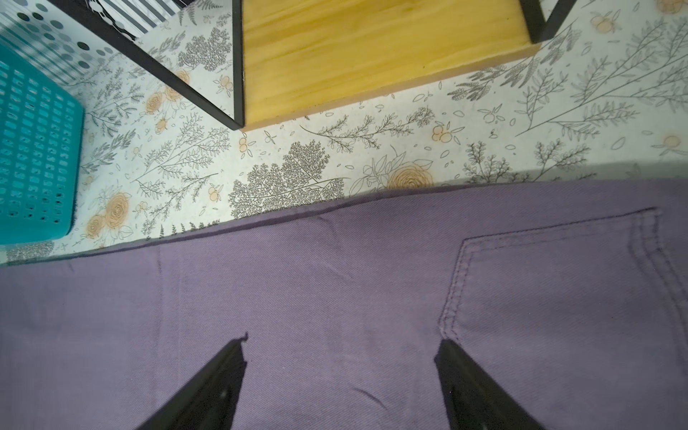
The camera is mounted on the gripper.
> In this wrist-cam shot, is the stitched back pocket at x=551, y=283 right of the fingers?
yes
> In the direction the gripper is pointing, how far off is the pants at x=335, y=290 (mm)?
104 millimetres from the fingertips.
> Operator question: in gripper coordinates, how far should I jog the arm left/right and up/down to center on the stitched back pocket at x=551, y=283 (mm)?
You'd move 151 millimetres right and 32 millimetres down.
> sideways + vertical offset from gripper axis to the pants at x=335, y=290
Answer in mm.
Shift 6 millimetres left and 67 millimetres down.
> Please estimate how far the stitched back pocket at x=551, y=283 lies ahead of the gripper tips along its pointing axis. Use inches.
2.9 inches from the fingertips.
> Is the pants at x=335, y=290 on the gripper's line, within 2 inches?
no
